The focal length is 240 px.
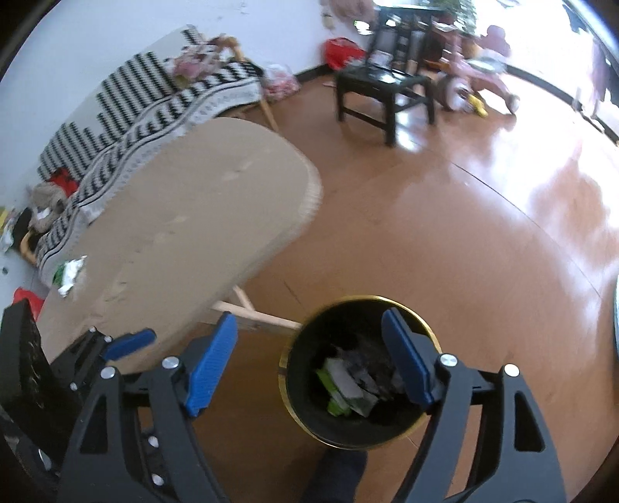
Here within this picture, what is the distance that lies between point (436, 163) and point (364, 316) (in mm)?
746

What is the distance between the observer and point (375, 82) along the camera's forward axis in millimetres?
782

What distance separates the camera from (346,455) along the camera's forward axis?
0.381 meters

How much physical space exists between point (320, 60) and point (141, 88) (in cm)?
150.3

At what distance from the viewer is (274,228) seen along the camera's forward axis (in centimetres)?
23.9

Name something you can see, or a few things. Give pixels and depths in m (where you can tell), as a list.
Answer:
- green-and-white wrapper (342, 391): 0.439 m
- crumpled wrapper (69, 272)

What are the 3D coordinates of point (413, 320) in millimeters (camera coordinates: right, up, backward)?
(159, -103, -334)

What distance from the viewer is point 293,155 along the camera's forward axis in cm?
30.1

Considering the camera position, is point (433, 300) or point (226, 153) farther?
point (433, 300)

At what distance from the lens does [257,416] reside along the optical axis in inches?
20.95

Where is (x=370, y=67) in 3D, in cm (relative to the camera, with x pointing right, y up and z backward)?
(31.0, 96.6, -92.4)

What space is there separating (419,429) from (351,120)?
4.446ft

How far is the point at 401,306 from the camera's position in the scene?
34.3cm

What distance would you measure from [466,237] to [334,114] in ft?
3.323

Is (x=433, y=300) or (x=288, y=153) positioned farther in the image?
(x=433, y=300)

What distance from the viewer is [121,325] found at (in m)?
0.233

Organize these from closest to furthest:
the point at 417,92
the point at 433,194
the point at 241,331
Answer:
the point at 241,331 → the point at 433,194 → the point at 417,92

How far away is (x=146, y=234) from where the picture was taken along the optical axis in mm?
316
